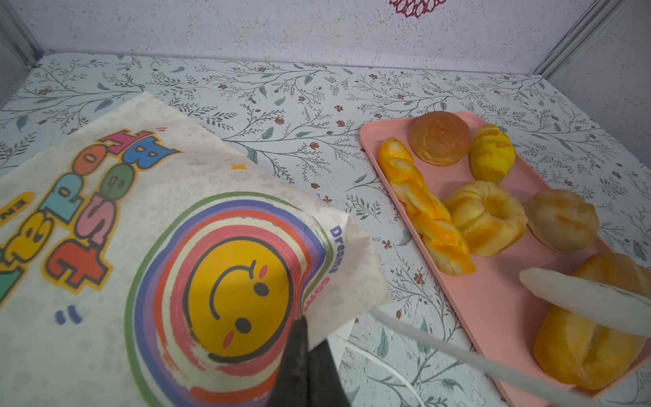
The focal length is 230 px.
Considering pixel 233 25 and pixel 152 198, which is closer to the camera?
pixel 152 198

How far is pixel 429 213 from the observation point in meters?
0.283

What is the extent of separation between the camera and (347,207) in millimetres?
310

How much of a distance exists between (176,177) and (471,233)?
1.046 ft

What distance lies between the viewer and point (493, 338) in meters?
0.242

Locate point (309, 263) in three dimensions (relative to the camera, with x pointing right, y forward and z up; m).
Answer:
(0.002, 0.126, -0.032)

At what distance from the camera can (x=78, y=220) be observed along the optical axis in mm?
147

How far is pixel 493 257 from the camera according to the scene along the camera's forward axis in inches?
11.60

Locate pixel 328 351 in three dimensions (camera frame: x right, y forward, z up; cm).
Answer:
(0.7, 7.4, -4.6)

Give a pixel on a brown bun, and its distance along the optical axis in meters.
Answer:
(440, 137), 0.338 meters

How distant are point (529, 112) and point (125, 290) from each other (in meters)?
0.737

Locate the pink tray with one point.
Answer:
[493,292]

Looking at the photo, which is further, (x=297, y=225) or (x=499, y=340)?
(x=499, y=340)

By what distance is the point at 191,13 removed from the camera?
0.423 meters

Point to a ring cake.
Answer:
(486, 216)

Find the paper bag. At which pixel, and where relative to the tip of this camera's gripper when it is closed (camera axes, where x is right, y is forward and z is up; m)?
(105, 247), offset (-0.122, 0.046, 0.025)

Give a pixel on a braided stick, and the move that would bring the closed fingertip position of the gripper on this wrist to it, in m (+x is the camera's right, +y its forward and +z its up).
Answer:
[422, 211], offset (0.147, 0.193, 0.039)

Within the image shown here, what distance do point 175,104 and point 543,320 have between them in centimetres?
56.5

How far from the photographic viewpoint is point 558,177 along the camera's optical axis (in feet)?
1.307

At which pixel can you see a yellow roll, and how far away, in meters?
[492, 153], 0.351 meters

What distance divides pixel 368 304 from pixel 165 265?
0.377ft

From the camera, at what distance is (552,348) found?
22.1 cm

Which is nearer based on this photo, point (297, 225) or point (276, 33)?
point (297, 225)
